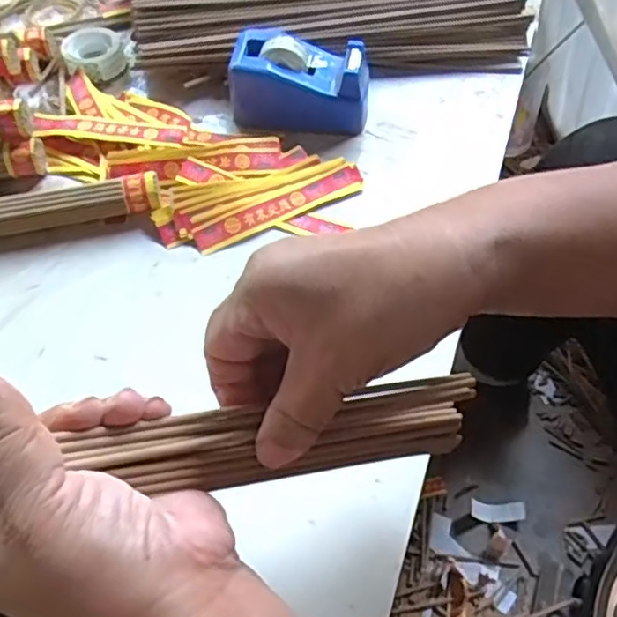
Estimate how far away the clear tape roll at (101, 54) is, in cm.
53.4
